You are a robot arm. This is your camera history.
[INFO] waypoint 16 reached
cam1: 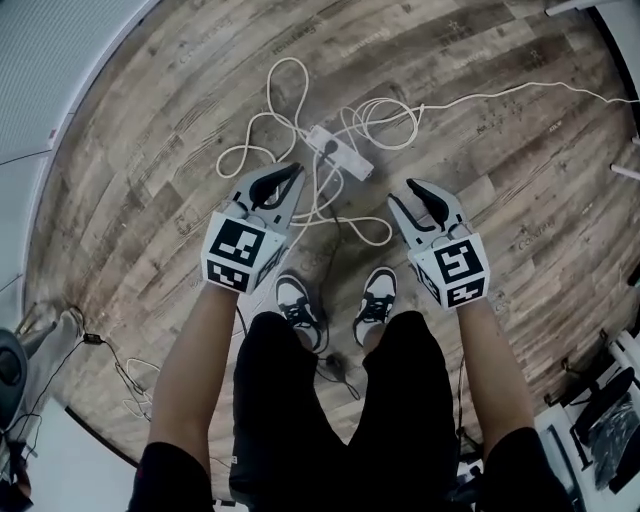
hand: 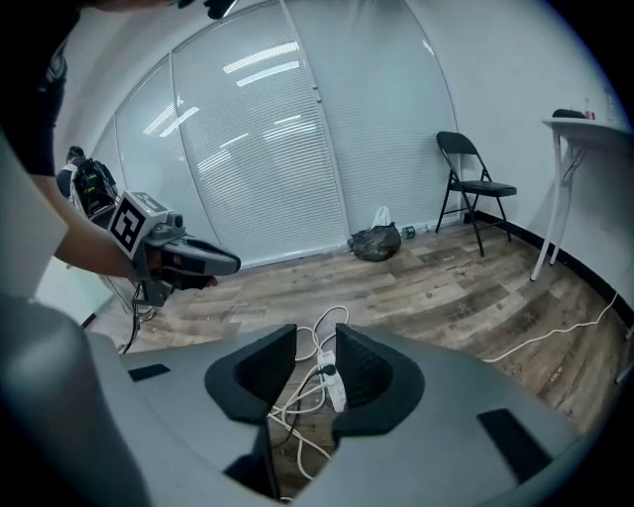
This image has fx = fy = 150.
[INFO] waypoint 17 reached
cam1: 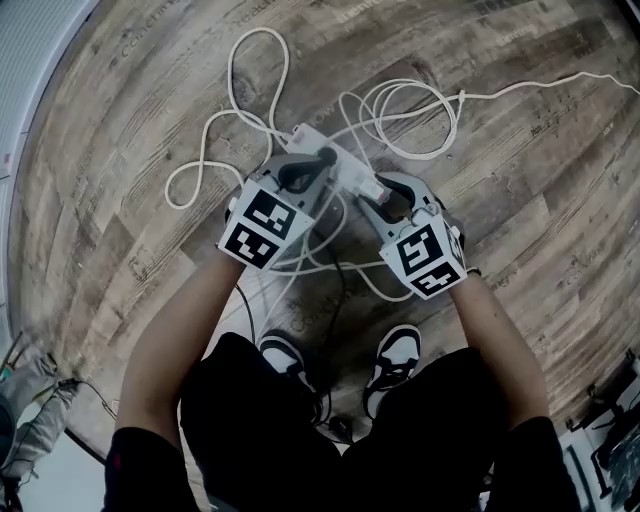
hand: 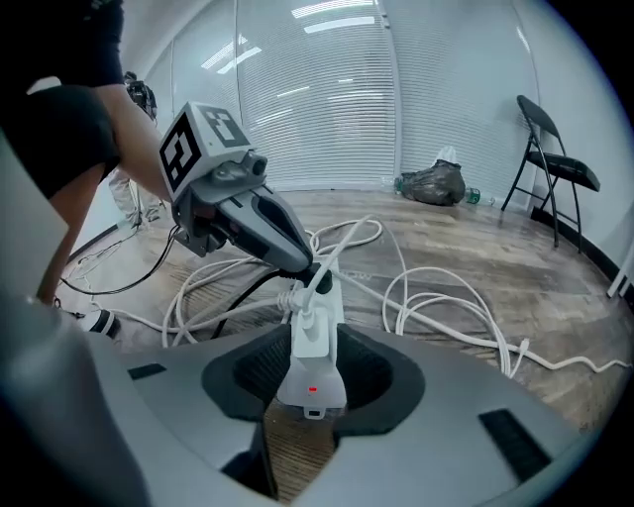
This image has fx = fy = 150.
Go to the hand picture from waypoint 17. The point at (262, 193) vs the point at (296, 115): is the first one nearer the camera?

Yes.

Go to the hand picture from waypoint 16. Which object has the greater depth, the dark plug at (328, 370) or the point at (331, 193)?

The point at (331, 193).

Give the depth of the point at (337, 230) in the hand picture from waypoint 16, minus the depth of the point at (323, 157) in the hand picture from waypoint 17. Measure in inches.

10.1 in.

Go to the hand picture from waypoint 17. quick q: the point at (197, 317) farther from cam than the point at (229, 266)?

No.

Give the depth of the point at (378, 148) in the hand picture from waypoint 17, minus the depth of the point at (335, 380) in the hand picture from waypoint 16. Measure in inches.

15.8 in.

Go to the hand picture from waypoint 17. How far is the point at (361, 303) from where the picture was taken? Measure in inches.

7.7 in.

